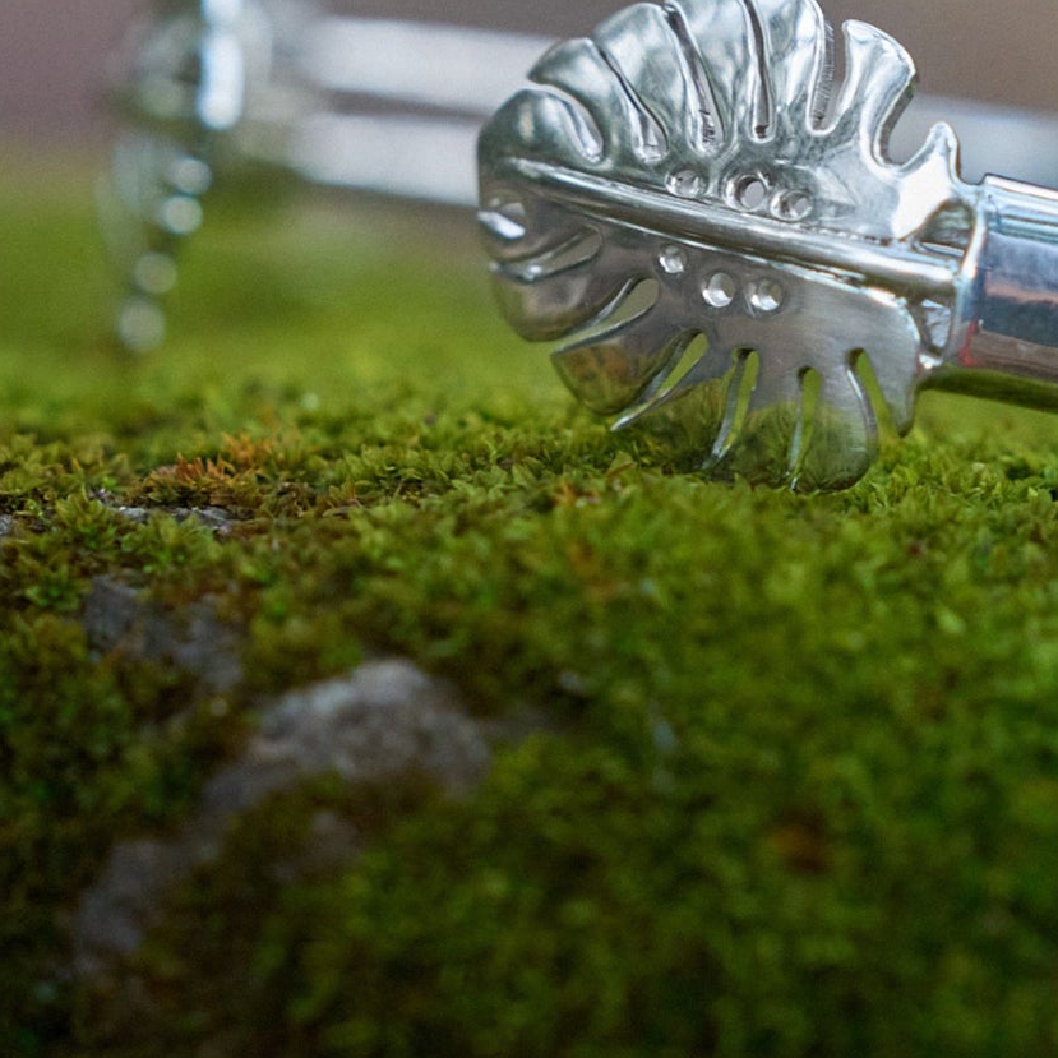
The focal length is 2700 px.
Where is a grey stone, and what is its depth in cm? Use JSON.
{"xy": [273, 762], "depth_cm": 9.6}
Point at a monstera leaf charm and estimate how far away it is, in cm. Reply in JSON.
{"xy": [728, 230], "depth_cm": 10.7}
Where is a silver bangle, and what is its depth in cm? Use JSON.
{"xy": [882, 246], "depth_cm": 10.7}
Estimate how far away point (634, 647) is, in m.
0.10
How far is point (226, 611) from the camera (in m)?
0.10
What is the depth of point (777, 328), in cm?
10.7
